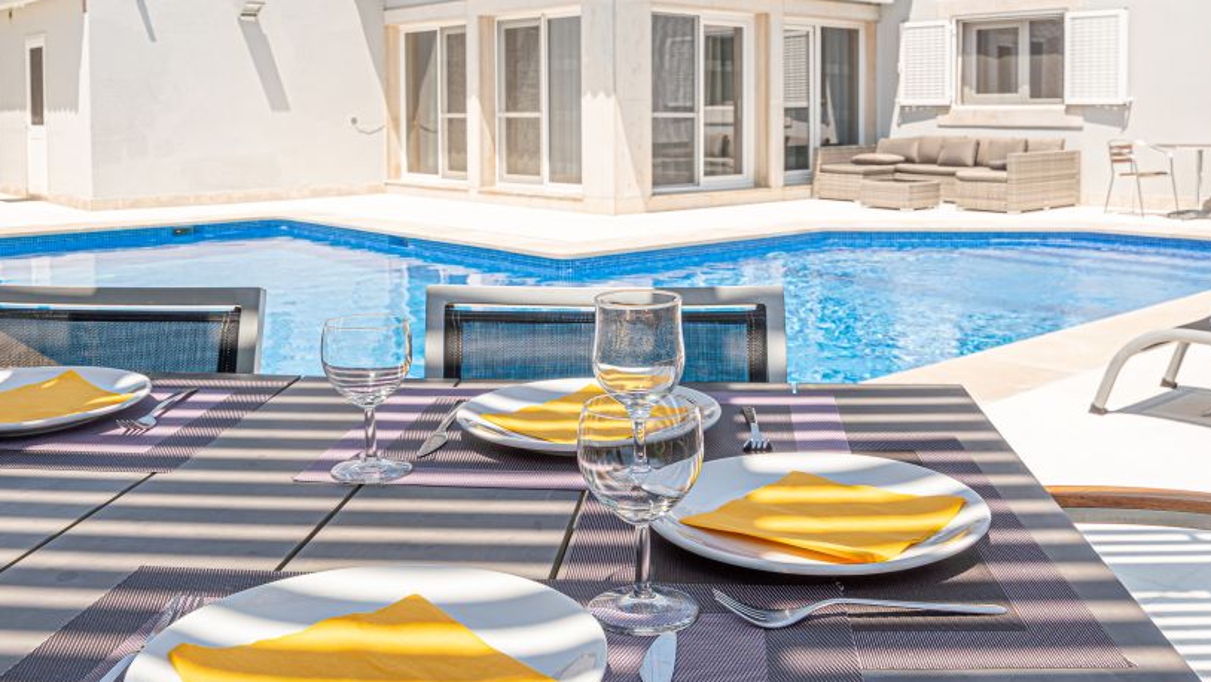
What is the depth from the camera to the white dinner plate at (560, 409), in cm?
168.1
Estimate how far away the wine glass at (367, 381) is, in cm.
150.7
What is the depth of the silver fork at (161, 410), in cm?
171.7
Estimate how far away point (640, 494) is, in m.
1.059
